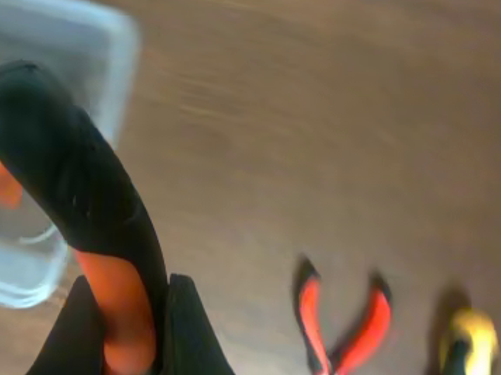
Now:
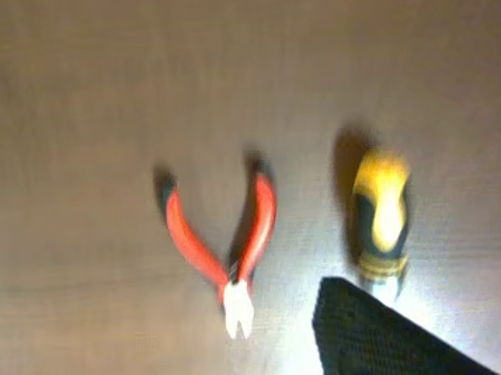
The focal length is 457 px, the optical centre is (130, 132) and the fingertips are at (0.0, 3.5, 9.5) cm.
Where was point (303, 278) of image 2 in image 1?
out of view
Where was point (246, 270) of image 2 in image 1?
[344, 370]
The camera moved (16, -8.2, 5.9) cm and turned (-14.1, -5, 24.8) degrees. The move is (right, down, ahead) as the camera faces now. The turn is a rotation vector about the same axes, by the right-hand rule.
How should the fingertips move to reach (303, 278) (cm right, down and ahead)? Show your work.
Same point in image 1: out of view, so can't triangulate
Depth by eye ~ 29.3 cm
Right of the camera ~ 11.2 cm
Down from the camera ~ 9.5 cm
From the fingertips = (right, down, depth) - fingertips = (11.2, 9.5, 29.3) - (0.0, 3.5, 9.5) = (11.2, 6.0, 19.8) cm
Between the fingers? no
